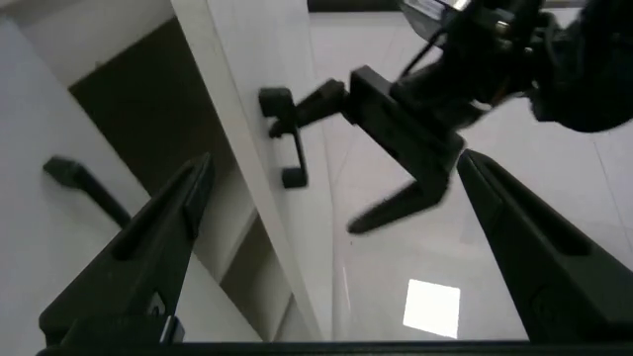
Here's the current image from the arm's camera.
> What distance is the spot at pixel column 553, row 133 from the camera at?
1.055 m
> Could you figure out which of the spot at pixel column 358, row 160 and the spot at pixel column 435, row 257 is farther away?
the spot at pixel column 358, row 160
> What distance separates the spot at pixel column 551, row 291 from the camera?
0.079 m
> Is the spot at pixel column 79, row 259 more in the foreground than the spot at pixel column 255, row 316?
yes
